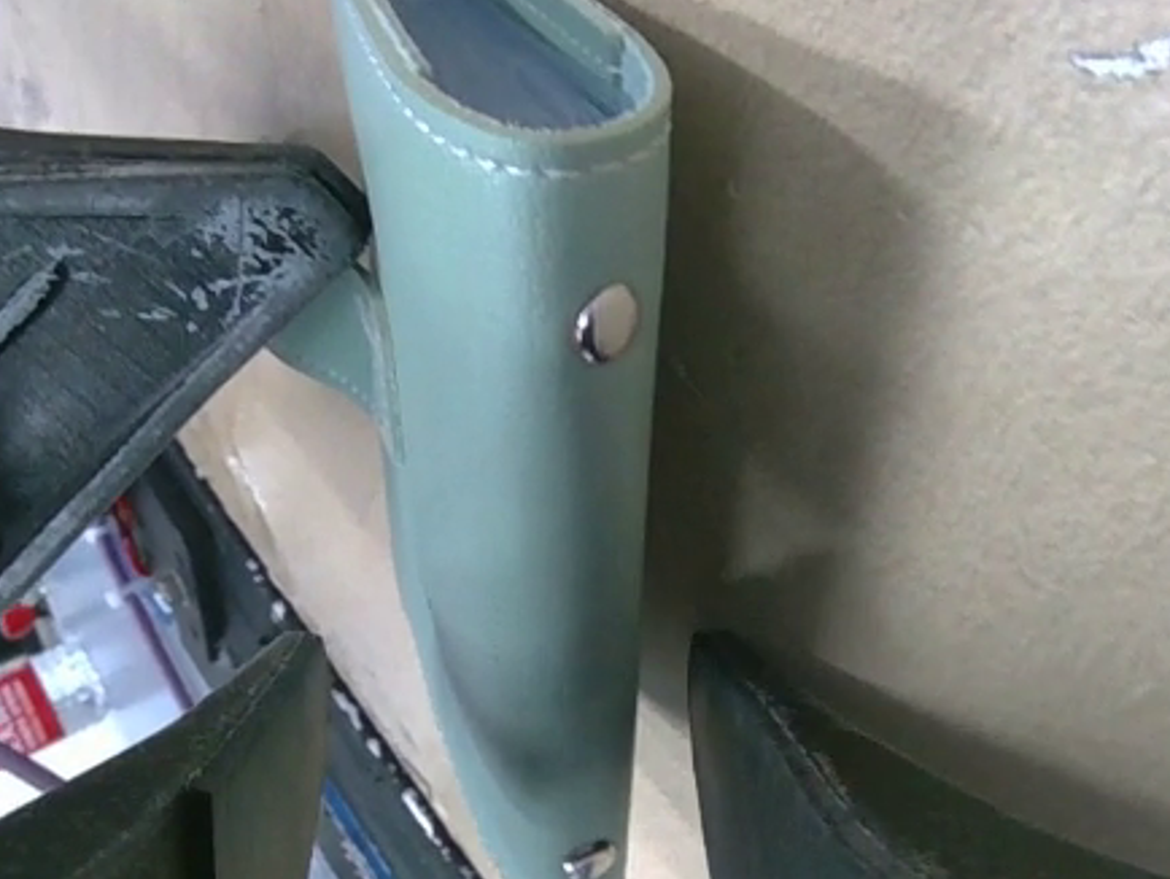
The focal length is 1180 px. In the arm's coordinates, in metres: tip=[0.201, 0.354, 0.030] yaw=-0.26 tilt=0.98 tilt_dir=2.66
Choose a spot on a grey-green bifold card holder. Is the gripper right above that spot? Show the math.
Grey-green bifold card holder: at (486, 349)
Going straight down, the gripper lands at: (643, 582)
Offset right in the image ≈ 0.015 m (measured parallel to the ground, though from here the point appears left of the landing spot)
Offset up in the image ≈ 0.057 m
Image right, in the arm's axes = (cos(yaw), sin(yaw)) = (cos(-0.26), sin(-0.26)) = (0.966, -0.257)
Image up, in the arm's axes = (-sin(yaw), cos(yaw)) = (0.257, 0.966)
Move = offset right × image right + offset up × image up = 0.015 × (0.966, -0.257) + 0.057 × (0.257, 0.966) = (0.029, 0.051) m
Target = tip + move = (0.201, 0.354) + (0.029, 0.051) = (0.230, 0.405) m
Length of the move = √(0.029² + 0.051²) = 0.059 m
Lined up (within 0.02 m)? 0.059 ≥ 0.02, so no
